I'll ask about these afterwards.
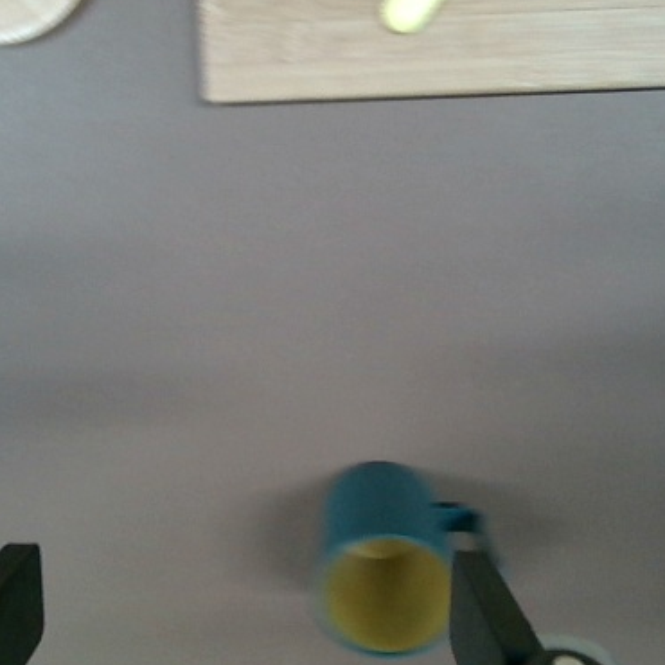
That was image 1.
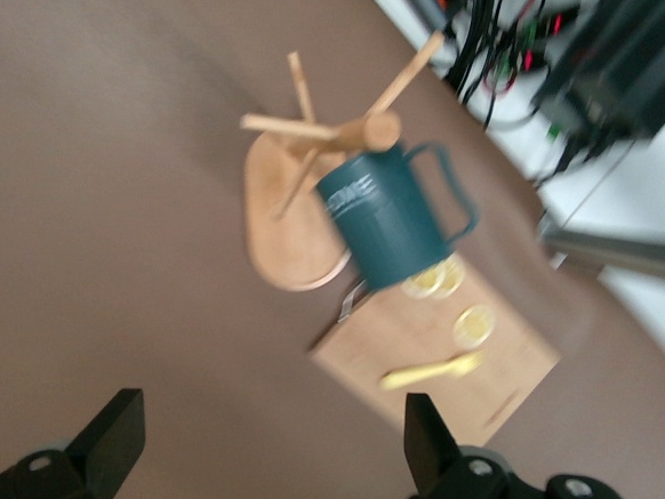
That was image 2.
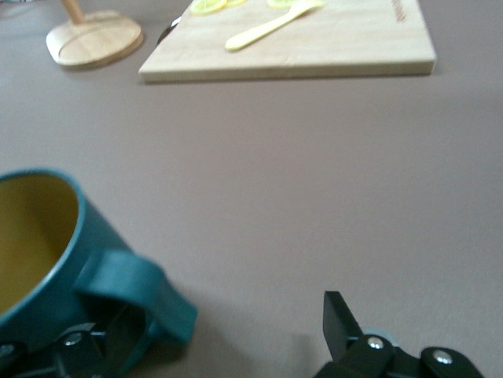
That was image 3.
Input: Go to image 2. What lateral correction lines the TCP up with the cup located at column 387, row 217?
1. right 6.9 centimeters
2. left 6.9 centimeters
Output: 1
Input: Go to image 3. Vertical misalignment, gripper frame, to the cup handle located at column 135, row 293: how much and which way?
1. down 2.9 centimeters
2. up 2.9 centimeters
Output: 2
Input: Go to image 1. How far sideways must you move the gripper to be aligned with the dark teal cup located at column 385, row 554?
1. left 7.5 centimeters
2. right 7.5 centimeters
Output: 2
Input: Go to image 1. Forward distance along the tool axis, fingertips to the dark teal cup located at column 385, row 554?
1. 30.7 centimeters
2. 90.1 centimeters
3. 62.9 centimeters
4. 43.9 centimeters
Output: 1
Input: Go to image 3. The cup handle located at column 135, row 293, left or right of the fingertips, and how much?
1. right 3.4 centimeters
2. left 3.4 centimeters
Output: 2
